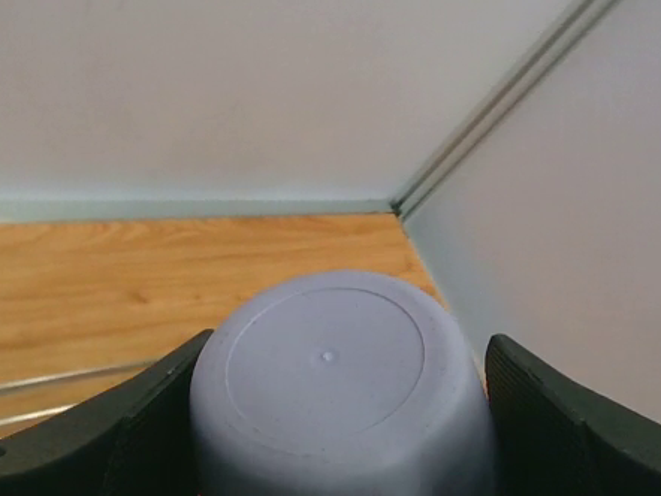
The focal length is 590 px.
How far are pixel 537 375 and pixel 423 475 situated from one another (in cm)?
3.8

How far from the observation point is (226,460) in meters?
0.10

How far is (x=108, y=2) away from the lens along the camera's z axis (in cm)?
42.5

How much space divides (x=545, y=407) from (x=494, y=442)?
0.01 m

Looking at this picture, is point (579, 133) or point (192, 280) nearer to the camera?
point (192, 280)

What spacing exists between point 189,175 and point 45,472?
574 millimetres

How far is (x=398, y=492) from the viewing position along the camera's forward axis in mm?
89

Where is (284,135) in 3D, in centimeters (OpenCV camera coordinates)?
(-4.8, -12.1, 63.7)

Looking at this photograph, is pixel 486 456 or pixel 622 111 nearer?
pixel 486 456

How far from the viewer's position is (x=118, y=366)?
49.0 cm

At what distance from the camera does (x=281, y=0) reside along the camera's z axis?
0.49 meters

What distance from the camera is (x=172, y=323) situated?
54.2cm

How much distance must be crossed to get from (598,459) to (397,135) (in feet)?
2.21

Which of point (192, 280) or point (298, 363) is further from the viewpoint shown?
point (192, 280)

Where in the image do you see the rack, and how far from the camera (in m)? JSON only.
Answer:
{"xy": [20, 387], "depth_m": 0.442}

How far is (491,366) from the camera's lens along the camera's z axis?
5.63 inches

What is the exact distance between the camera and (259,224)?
67.6 cm

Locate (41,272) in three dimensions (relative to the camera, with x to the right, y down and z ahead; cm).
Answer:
(-24.6, 2.1, 50.5)

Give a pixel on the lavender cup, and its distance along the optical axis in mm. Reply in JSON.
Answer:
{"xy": [334, 407], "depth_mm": 97}
